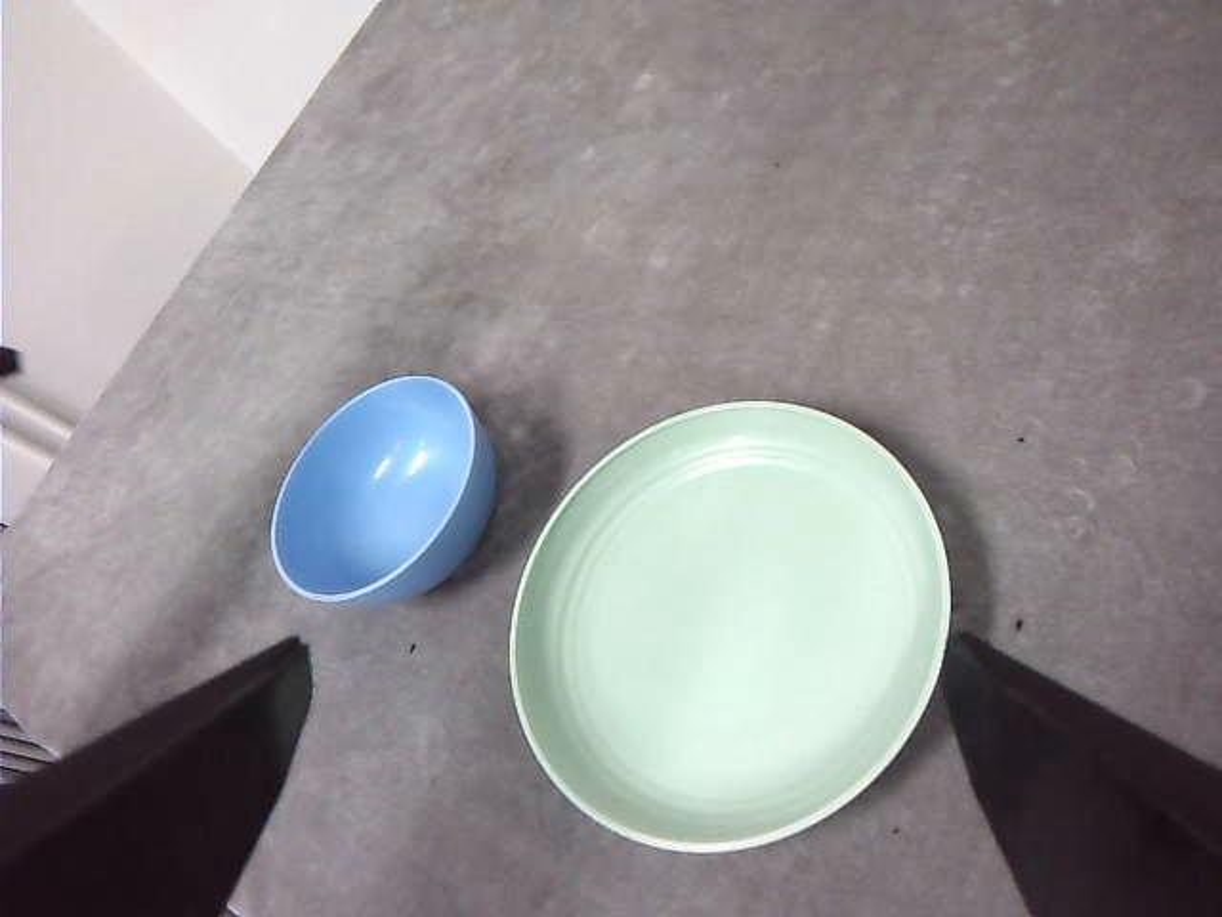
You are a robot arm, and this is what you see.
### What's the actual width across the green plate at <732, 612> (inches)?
7.6

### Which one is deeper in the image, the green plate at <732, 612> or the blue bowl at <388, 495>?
blue bowl

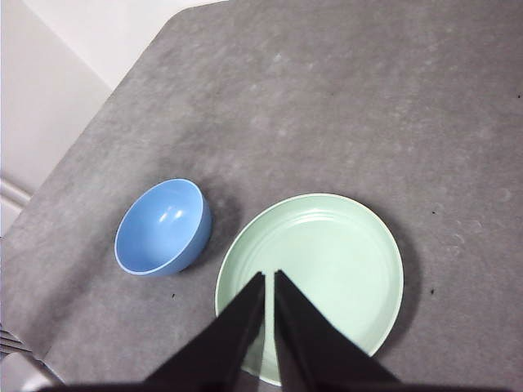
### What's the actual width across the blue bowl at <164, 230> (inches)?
5.1

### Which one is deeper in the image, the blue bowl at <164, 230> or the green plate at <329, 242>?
blue bowl

